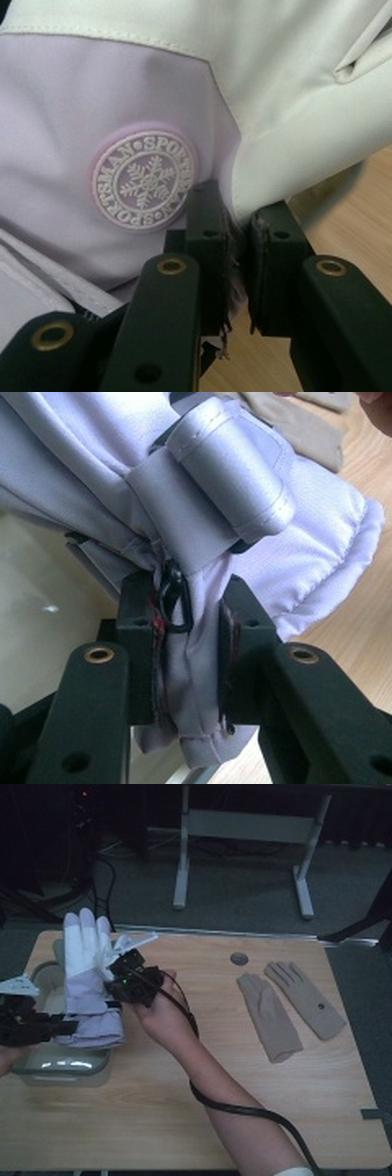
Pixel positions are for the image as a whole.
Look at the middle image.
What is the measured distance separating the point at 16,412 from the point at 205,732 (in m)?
0.099

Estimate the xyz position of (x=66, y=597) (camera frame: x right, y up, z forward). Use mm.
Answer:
(-101, -7, 264)

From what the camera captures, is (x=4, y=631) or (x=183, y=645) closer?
(x=183, y=645)

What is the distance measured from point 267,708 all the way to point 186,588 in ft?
0.106

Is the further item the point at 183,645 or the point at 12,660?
the point at 12,660

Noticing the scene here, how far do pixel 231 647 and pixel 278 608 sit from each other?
3.6 centimetres

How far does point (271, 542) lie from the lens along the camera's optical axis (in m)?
0.117

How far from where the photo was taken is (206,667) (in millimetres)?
90

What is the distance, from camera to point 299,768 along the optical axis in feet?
0.215

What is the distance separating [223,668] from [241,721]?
1.3 cm

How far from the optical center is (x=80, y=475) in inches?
3.54

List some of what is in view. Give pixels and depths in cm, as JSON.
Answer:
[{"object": "glove", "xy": [256, 515], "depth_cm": 8.0}]

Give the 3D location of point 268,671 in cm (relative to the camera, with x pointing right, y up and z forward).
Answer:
(1.5, -1.7, 7.6)

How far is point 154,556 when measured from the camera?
9.4 centimetres

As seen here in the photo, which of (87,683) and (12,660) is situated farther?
(12,660)

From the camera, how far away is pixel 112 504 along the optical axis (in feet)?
0.295

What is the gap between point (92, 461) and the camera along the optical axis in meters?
0.087

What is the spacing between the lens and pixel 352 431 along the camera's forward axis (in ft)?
1.695
